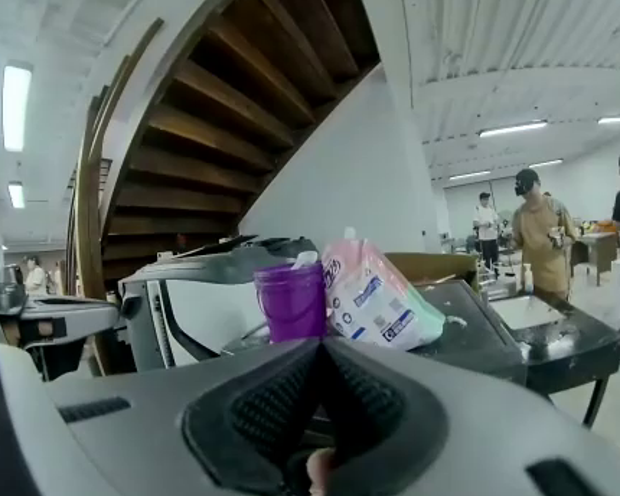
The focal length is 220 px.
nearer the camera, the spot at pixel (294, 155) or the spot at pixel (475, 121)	The spot at pixel (294, 155).
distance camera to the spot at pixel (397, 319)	0.35m.
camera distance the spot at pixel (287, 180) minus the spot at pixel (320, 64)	0.66m.
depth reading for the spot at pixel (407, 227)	1.63m.
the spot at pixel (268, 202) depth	2.03m.
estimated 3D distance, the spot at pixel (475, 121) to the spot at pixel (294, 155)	3.03m.
